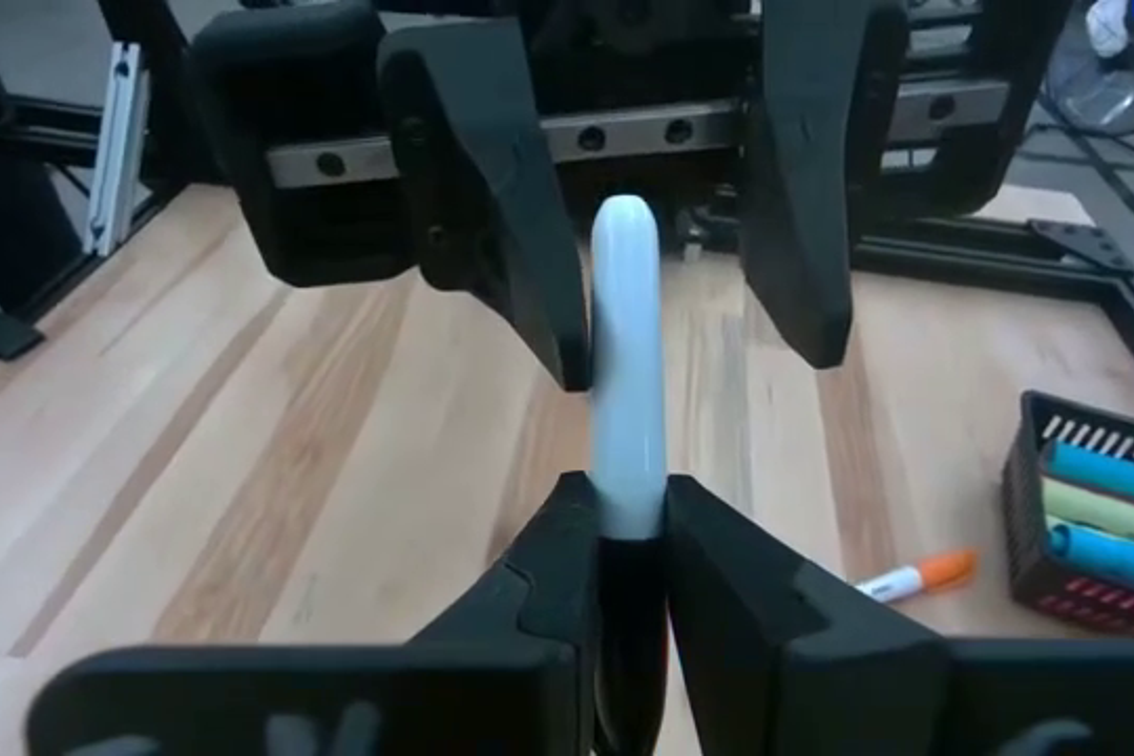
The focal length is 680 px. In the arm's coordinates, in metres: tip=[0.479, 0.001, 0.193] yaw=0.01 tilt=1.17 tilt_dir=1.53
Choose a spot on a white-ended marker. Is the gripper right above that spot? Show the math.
White-ended marker: at (622, 345)
Spot straight below the gripper: (628, 497)
Gap right in the image ≈ -0.004 m
Gap up in the image ≈ 0.011 m
Image right, in the arm's axes = (cos(yaw), sin(yaw)) = (cos(0.01), sin(0.01)) = (1.000, 0.010)
Image up, in the arm's axes = (-sin(yaw), cos(yaw)) = (-0.010, 1.000)
Move = gap right × image right + gap up × image up = -0.004 × (1.000, 0.010) + 0.011 × (-0.010, 1.000) = (-0.004, 0.011) m
Target = tip + move = (0.479, 0.001) + (-0.004, 0.011) = (0.475, 0.012) m
Length of the move = √((-0.004)² + 0.011²) = 0.012 m
Lined up (within 0.02 m)? 0.012 < 0.02, so yes
